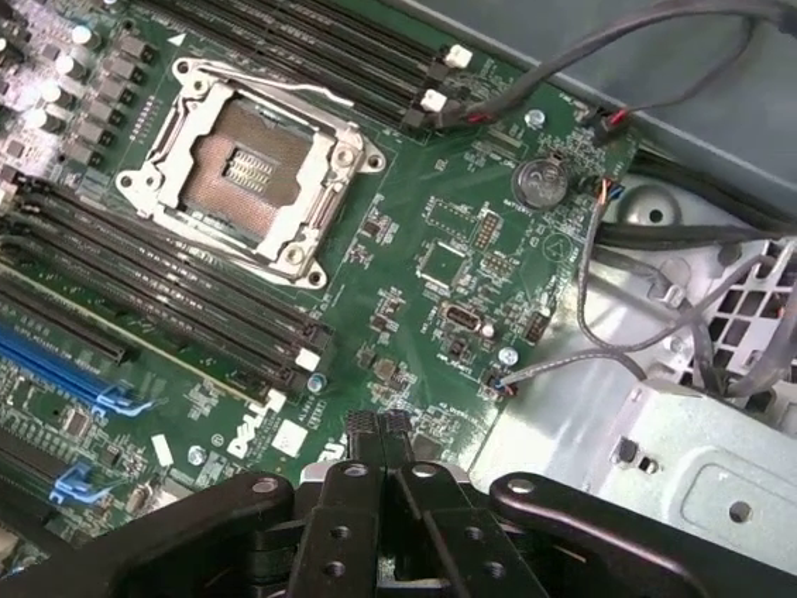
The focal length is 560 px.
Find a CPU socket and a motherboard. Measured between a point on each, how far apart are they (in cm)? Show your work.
CPU socket: pixel (247, 174), depth ≈ 24.2 cm
Motherboard: pixel (193, 239), depth ≈ 24.3 cm
Offset in the image plane ≈ 3.7 cm
Depth offset = 24.3 - 24.2 = 0.1 cm
Distance = sqrt(offset in the image plane^2 + depth offset^2) = sqrt(3.7^2 + 0.1^2) = 3.7 cm
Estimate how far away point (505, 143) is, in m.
0.237
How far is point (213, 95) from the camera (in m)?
0.238
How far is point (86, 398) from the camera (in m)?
0.238
